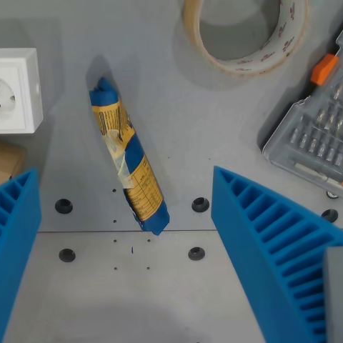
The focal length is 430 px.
Input: Please compute the straight-line distance between the blue bag at (127, 157) and the grey screwdriver bit case at (315, 132).
Output: ~170 millimeters
Input: how long the blue bag at (127, 157) is?
Output: ~151 millimeters
